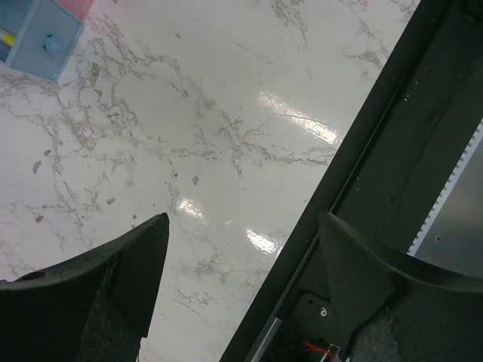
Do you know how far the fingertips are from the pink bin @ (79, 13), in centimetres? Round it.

32 cm

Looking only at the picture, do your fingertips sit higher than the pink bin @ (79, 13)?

no

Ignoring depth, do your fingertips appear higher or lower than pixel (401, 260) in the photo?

higher

